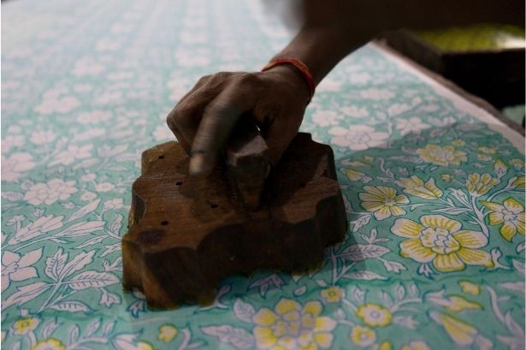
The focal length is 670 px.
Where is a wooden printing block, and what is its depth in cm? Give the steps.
Position in the image: (227, 227)
Opposite edges: (122, 249), (341, 194)
Size in pixels = √((341 - 122)² + (249 - 194)²) = 226 px
Physical size ≈ 17.3 cm
Distance from the camera = focal length · physical size / size in pixels = 670 · 17.3 / 226 = 51.3 cm
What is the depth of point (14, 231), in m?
0.601
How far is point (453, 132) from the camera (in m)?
0.725
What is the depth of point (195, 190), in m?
0.539
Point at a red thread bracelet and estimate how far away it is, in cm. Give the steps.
Position in the image: (298, 67)
Opposite edges: (274, 58), (315, 84)
Size in pixels = √((315 - 274)² + (84 - 58)²) = 49 px
Physical size ≈ 4.4 cm
Distance from the camera = focal length · physical size / size in pixels = 670 · 4.4 / 49 = 60.2 cm
